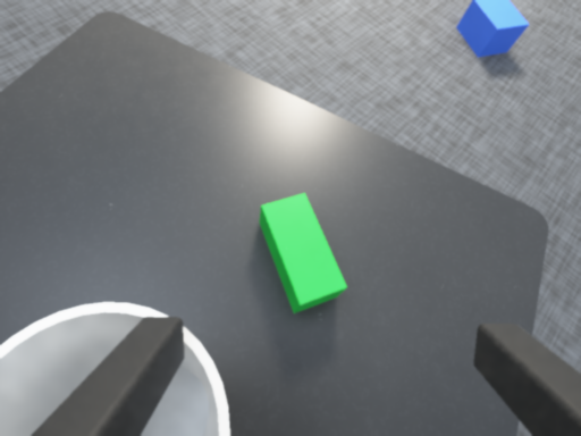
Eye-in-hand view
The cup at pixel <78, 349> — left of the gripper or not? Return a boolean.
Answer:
True
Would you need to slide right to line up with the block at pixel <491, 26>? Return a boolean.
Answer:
True
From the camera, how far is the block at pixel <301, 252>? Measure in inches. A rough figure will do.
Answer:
Approximately 9 inches
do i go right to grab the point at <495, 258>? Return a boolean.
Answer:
True
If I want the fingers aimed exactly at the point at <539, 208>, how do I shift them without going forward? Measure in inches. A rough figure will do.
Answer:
Right 8 inches; up 1 inch
